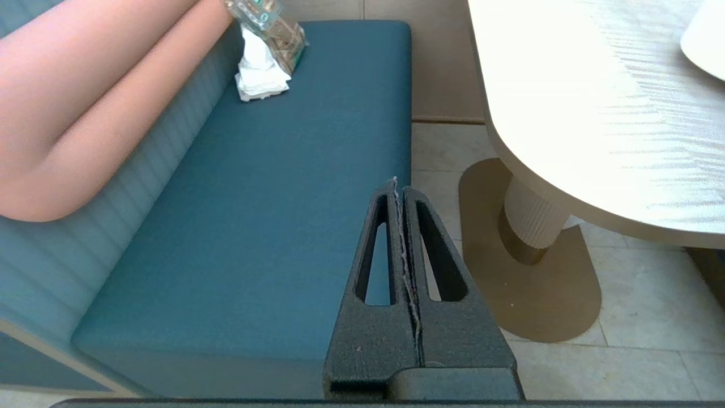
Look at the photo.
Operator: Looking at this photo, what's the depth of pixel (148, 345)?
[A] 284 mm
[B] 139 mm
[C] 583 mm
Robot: C
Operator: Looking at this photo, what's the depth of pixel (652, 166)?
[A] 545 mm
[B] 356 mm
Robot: B
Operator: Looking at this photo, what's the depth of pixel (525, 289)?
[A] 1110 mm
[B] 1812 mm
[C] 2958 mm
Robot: A
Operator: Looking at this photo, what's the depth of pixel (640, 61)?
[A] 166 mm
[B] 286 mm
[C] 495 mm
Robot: C
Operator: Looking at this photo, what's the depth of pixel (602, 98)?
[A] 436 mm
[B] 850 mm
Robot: A
